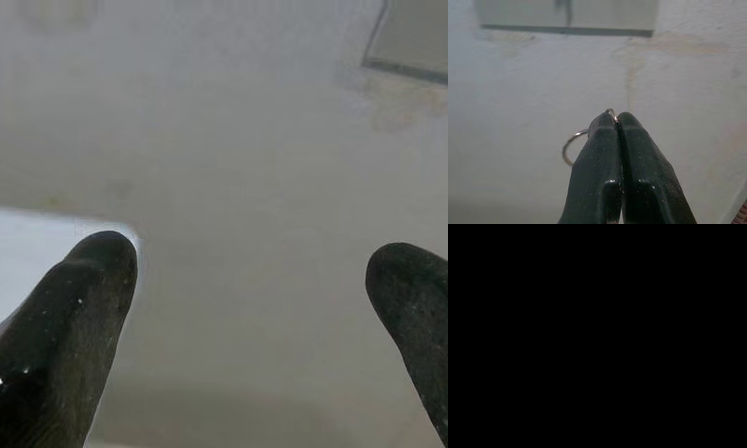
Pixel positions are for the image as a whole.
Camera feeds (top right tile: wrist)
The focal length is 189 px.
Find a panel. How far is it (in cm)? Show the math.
Position in the image: (563, 14)
Endpoints: (478, 18), (655, 18)
Size in pixels = 655 − 478 = 177 px
True size ≈ 29.3 cm
Depth = focal length × true size ÷ size in pixels = 189 × 29.3 ÷ 177 = 31.3 cm
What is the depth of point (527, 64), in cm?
35.3
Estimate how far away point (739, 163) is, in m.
0.425
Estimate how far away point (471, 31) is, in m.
0.331
